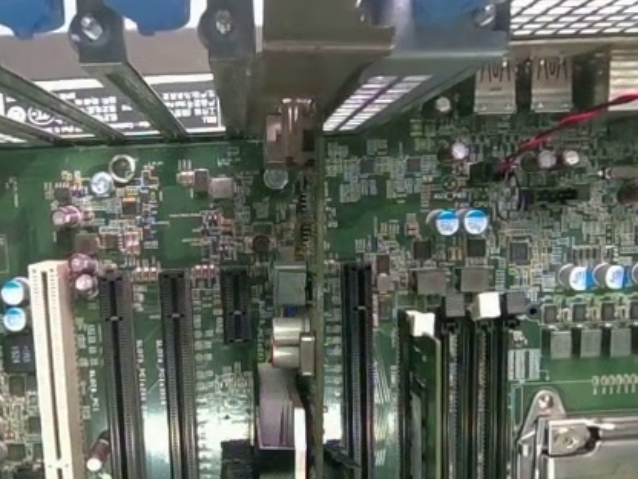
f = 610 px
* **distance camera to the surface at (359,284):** 20.5 centimetres
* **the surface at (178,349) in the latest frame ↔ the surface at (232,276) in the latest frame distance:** 3.4 centimetres
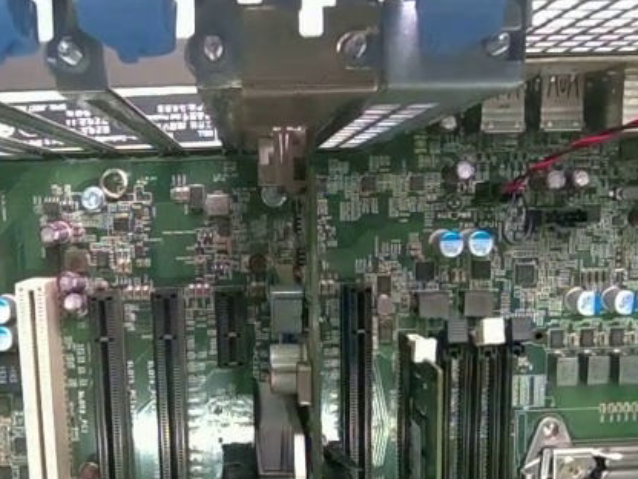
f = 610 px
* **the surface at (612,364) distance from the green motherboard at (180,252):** 14.9 centimetres
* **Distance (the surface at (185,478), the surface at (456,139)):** 14.4 centimetres
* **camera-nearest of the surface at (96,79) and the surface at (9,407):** the surface at (96,79)
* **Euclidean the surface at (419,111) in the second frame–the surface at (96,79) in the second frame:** 5.6 centimetres
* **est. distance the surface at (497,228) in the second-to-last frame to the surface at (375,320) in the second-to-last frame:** 5.3 centimetres
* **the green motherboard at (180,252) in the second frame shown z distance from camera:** 19.4 centimetres
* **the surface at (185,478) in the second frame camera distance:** 19.7 centimetres
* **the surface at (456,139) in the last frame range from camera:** 20.1 centimetres
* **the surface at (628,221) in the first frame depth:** 22.0 centimetres
